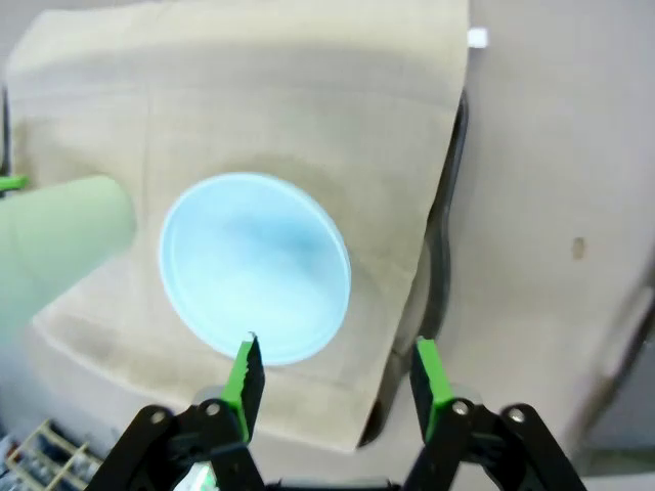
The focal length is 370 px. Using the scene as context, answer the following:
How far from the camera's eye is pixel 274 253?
0.22 meters

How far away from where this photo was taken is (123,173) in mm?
249

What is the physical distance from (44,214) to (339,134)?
0.18m

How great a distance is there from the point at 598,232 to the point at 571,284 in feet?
0.13

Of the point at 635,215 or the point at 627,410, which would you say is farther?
the point at 627,410

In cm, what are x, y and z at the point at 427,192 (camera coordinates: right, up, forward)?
(5.4, 3.3, 19.9)

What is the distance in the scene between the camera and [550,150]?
0.624 feet

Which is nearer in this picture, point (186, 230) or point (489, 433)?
point (489, 433)

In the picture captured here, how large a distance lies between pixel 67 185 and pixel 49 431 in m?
3.48

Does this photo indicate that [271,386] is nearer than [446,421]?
No

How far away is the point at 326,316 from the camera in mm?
209

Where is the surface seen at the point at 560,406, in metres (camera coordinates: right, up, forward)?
(0.195, -0.131, 0.252)

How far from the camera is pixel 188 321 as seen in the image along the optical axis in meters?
0.22

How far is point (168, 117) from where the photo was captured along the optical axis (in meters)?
0.22

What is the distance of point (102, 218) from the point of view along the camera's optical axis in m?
0.23

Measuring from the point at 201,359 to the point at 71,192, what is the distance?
0.568ft

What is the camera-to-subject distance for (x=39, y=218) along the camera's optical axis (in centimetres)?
17.2
